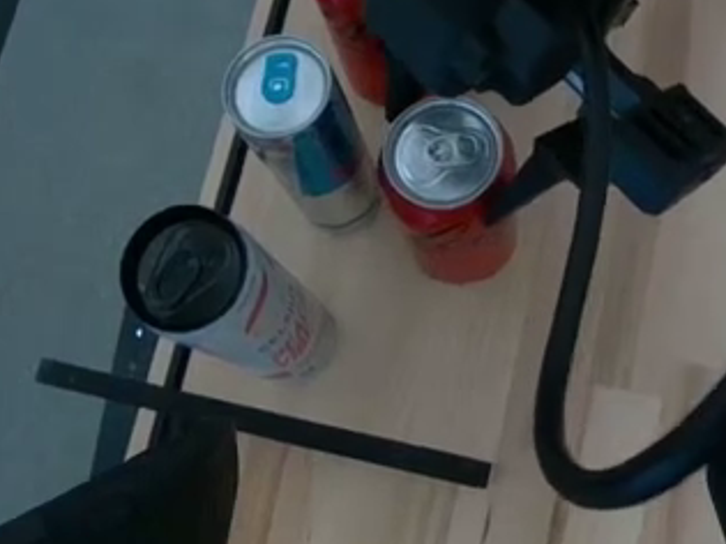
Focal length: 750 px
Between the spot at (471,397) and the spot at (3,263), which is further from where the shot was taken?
The spot at (3,263)

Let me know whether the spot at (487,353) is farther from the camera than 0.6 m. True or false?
False

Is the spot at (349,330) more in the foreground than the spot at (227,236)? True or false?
False

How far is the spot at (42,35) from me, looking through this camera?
1.680 m

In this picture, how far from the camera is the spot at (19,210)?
1.568 m

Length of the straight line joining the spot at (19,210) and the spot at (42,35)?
0.394 m

